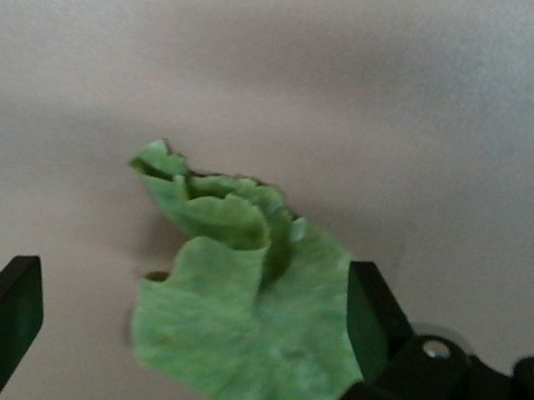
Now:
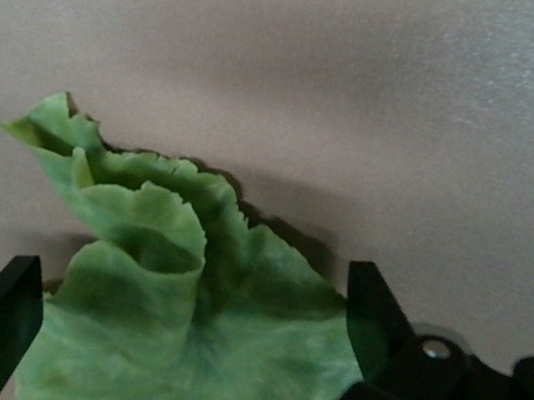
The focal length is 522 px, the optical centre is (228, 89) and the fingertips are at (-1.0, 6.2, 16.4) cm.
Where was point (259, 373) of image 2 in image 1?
[305, 323]
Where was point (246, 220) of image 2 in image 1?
[291, 215]
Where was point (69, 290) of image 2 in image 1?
[177, 275]
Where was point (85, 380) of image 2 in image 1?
[184, 338]
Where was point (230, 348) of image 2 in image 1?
[285, 304]
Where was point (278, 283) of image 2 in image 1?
[316, 256]
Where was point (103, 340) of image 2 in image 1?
[195, 309]
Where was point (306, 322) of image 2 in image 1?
[336, 282]
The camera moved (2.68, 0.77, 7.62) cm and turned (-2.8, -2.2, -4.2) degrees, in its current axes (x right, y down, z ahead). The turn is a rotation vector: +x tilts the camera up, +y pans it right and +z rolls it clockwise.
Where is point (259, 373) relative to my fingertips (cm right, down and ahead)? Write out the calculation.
Match in image 1: (305, 323)
Lens distortion: small
With the camera's turn undone = (305, 323) rotated by (2.8, 2.2, 4.2) degrees = (308, 300)
Shift in y = 300 − 373 = -73 px
Pixels from centre = 300 − 89 = 211 px
Depth = (focal length × move down − pixels from centre × move ahead) ÷ shift = (522 × 0.77 − 211 × 7.62) ÷ (-73) = (401.94 − 1607.82) ÷ (-73) = -1205.88 ÷ (-73) = 16.5 cm
Right of the camera = (x − centre x) × depth ÷ focal length = (259 − 228) × 16.5 ÷ 522 = 1.0 cm
Down from the camera = (y − centre y) × depth ÷ focal length = (373 − 89) × 16.5 ÷ 522 = 9.0 cm
Offset = (right, down, depth) − fingertips = (1.0, 9.0, 16.5) − (-1.0, 6.2, 16.4) = (2.0, 2.8, 0.1) cm
Between the fingers? no
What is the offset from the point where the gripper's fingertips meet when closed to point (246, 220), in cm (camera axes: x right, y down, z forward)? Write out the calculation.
Match in image 1: (291, 215)
Lens distortion: small
With the camera's turn undone = (291, 215) rotated by (2.8, 2.2, 4.2) degrees = (302, 194)
Shift in x = 302 − 246 = 56 px
Pixels from centre = 302 − 228 = 74 px
Depth = (focal length × move right − pixels from centre × move ahead) ÷ shift = (522 × 2.68 − 74 × 7.62) ÷ 56 = (1398.96 − 563.88) ÷ 56 = 835.08 ÷ 56 = 14.9 cm
Right of the camera = (x − centre x) × depth ÷ focal length = (246 − 228) × 14.9 ÷ 522 = 0.5 cm
Down from the camera = (y − centre y) × depth ÷ focal length = (220 − 89) × 14.9 ÷ 522 = 3.7 cm
Offset = (right, down, depth) − fingertips = (0.5, 3.7, 14.9) − (-1.0, 6.2, 16.4) = (1.5, -2.5, -1.5) cm
Between the fingers? no
